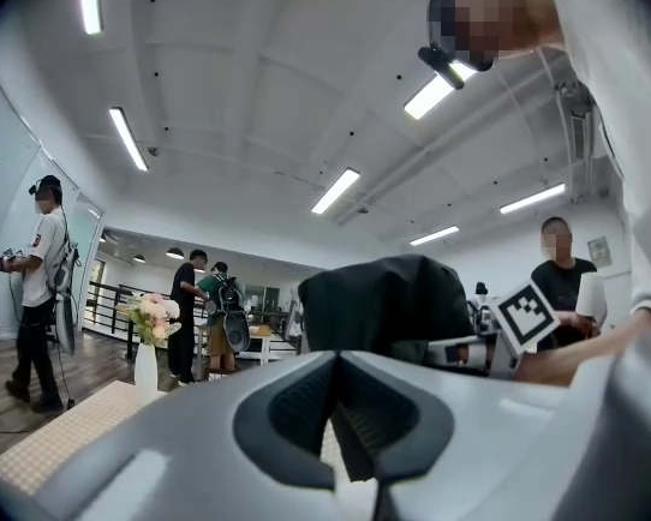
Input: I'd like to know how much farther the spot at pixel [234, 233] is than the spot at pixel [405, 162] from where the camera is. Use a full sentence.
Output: The depth offset of the spot at pixel [234, 233] relative to the spot at pixel [405, 162] is 0.9m.
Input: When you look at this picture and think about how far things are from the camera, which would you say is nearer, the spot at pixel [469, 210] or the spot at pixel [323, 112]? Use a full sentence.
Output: Between the spot at pixel [469, 210] and the spot at pixel [323, 112], the one that comes first in depth is the spot at pixel [323, 112].
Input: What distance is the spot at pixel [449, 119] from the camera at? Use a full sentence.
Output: In camera coordinates, the spot at pixel [449, 119] has a depth of 1.7m.
